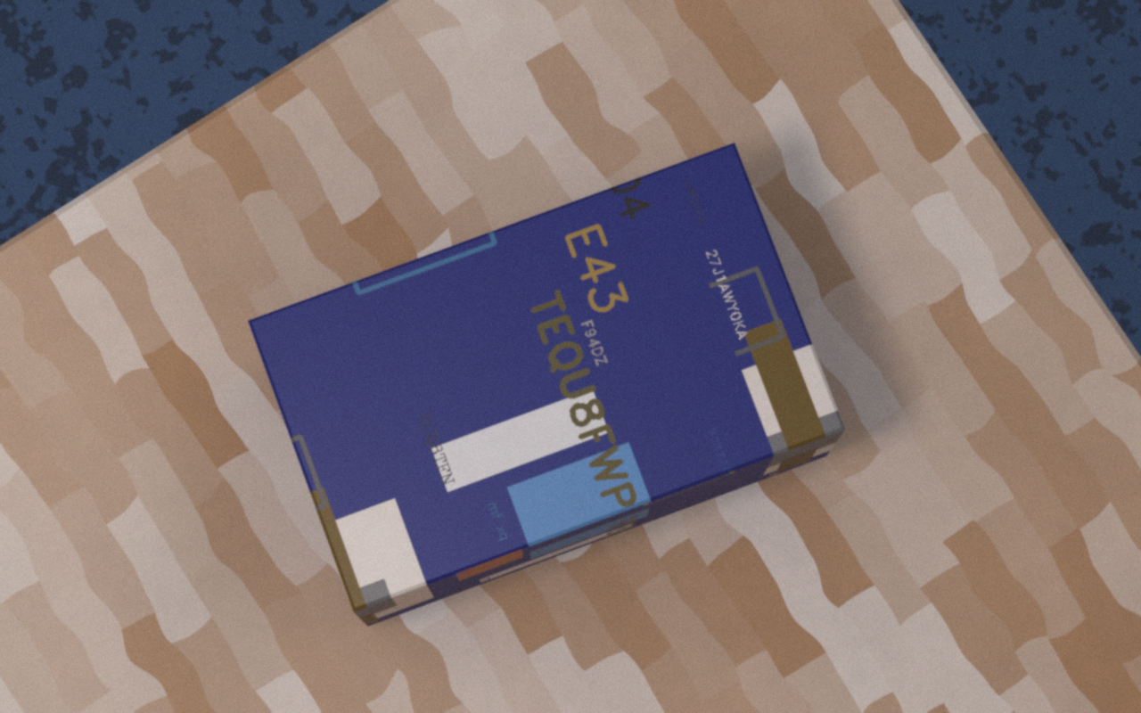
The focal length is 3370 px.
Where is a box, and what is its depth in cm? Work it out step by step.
Location: (547, 385)
Endpoints: (304, 474), (793, 295)
Size in pixels = √((793 - 304)² + (474 - 295)²) = 521 px
Real size ≈ 12.7 cm
Depth = focal length × real size / size in pixels = 3370 × 12.7 / 521 = 82.1 cm
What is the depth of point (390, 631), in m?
0.873
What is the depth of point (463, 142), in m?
0.891
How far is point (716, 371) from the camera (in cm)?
82.0
